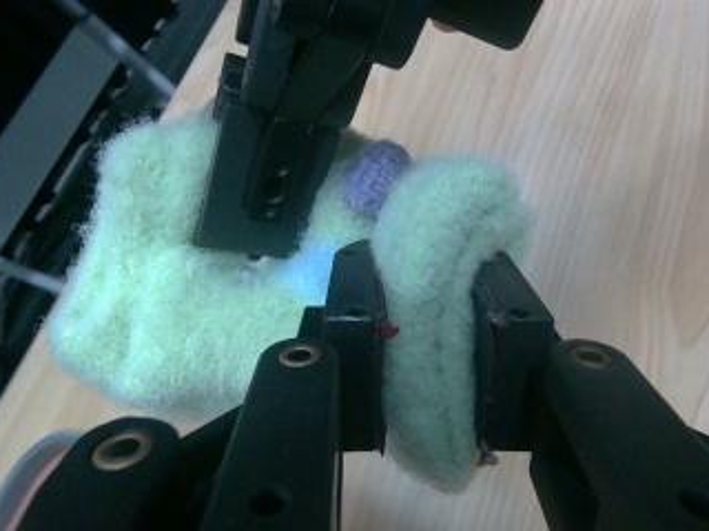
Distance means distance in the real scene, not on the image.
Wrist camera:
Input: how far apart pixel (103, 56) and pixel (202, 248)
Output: Approximately 174.6 cm.
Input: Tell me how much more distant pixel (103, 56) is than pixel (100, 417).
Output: Depth difference is 118.7 cm.
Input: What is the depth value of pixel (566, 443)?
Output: 6.0 cm, roughly.
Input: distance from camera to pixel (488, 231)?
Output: About 8.6 cm.
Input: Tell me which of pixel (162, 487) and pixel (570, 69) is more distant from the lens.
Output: Looks like pixel (570, 69).
